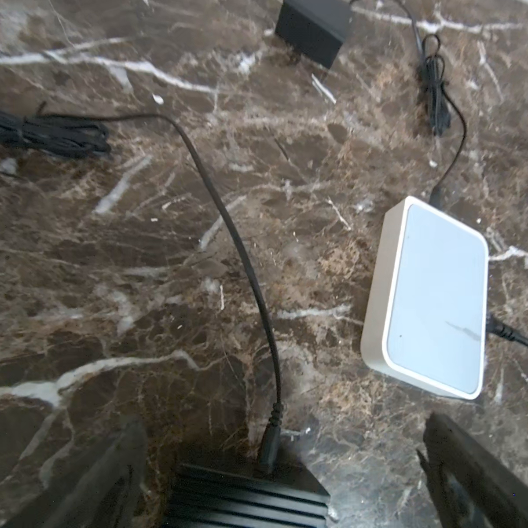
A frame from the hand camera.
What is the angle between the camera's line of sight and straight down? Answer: 21°.
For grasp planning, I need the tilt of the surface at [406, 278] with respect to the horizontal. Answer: 1°.
